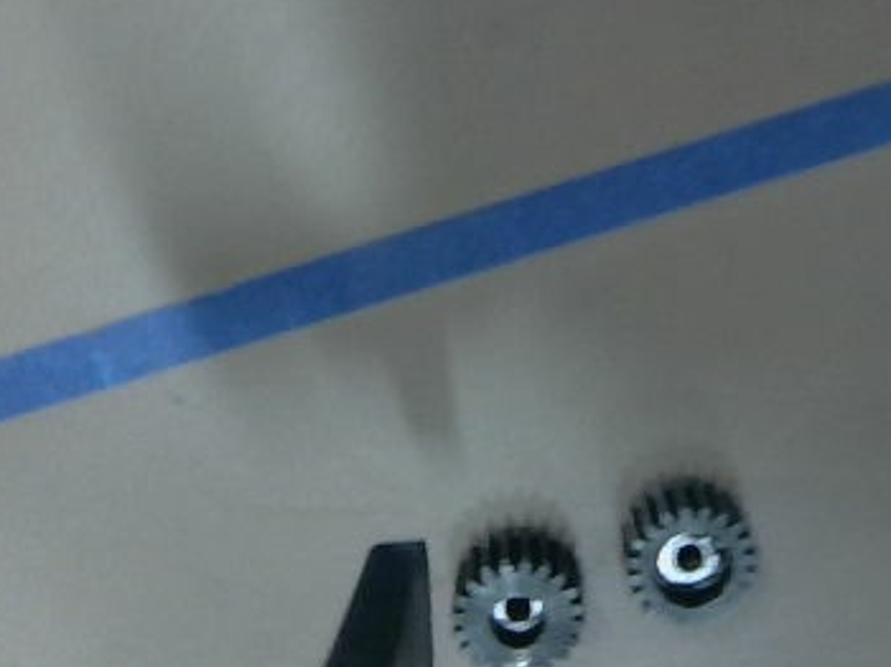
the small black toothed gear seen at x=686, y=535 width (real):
2.2 cm
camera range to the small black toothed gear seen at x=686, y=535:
19.7 cm
